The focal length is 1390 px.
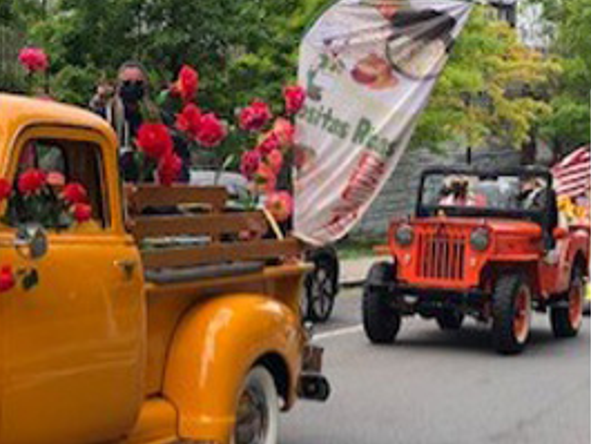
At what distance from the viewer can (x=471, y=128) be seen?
3212 centimetres

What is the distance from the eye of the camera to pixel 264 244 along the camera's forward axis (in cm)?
806

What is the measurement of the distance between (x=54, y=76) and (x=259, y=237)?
13549mm

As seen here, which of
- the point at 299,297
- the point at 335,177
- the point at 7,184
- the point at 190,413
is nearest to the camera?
the point at 7,184

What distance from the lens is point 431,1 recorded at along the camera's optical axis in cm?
1493

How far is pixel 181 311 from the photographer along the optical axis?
7308 mm

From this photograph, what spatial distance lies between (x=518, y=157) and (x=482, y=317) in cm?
3051

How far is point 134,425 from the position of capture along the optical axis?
21.8 feet

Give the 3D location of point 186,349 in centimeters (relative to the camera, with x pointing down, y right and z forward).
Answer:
(65, -56, 712)

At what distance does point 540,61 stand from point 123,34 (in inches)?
738

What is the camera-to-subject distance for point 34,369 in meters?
5.76

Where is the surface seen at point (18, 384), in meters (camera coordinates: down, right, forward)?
(0.67, -1.14, 5.66)

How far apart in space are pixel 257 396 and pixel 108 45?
14.7 meters

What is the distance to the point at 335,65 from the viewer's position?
14.6 metres

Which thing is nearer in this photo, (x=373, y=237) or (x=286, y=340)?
(x=286, y=340)

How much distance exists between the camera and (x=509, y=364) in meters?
13.3

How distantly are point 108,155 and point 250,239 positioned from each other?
1.61 metres

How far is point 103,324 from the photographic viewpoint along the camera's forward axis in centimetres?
625

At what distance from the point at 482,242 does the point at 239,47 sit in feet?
32.6

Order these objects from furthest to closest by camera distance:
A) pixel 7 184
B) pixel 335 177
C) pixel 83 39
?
pixel 83 39
pixel 335 177
pixel 7 184

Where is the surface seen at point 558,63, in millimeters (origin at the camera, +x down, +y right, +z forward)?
(-4417, 7280, 39765)

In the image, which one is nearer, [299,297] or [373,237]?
[299,297]

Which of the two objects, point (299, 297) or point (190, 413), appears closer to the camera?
point (190, 413)
